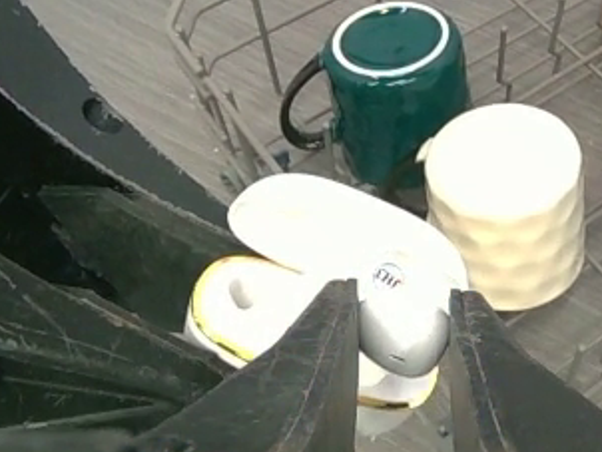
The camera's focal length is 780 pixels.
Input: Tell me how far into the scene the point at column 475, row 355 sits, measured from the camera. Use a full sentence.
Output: Looking through the camera, the point at column 475, row 355 is about 4.1 in away.
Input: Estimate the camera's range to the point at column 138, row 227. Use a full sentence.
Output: Seen from the camera, the point at column 138, row 227 lies at a depth of 7.0 in.
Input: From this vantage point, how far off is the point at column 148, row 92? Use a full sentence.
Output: From the look of it, the point at column 148, row 92 is 24.1 in from the camera.
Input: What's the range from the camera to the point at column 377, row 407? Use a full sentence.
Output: Seen from the camera, the point at column 377, row 407 lies at a depth of 6.2 in.
